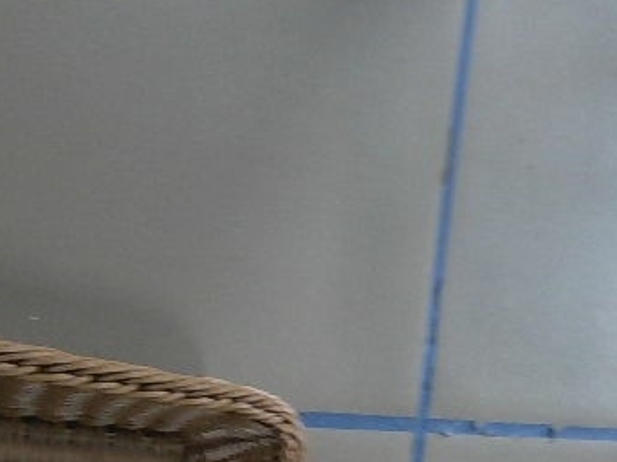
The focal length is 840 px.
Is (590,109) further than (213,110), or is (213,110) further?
(590,109)

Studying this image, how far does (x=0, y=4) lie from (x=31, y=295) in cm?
14.3

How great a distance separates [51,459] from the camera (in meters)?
0.411

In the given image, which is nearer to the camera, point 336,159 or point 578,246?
point 336,159

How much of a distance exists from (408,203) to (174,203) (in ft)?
0.538

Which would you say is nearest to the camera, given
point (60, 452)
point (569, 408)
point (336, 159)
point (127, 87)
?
point (60, 452)

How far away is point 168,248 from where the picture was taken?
0.461 m

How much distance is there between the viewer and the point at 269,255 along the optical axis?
0.495m

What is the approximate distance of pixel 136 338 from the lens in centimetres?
44.7

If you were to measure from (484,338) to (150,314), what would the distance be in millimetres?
246

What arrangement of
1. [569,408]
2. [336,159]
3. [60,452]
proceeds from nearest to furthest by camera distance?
[60,452]
[336,159]
[569,408]

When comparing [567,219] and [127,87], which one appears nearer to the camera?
[127,87]

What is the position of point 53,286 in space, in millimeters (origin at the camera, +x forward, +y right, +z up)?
(427, -130, -28)

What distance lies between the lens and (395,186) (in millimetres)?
547

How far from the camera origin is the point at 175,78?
0.471 metres

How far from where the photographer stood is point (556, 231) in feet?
2.046

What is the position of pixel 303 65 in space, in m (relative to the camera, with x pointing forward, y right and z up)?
(0.515, -0.003, 0.098)

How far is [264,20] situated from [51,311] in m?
0.208

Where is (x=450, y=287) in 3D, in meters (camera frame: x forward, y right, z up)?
(0.566, 0.096, -0.039)

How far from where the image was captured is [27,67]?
428 mm

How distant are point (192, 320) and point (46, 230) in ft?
0.304

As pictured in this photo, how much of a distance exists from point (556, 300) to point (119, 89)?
352 millimetres

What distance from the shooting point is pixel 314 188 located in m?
0.514
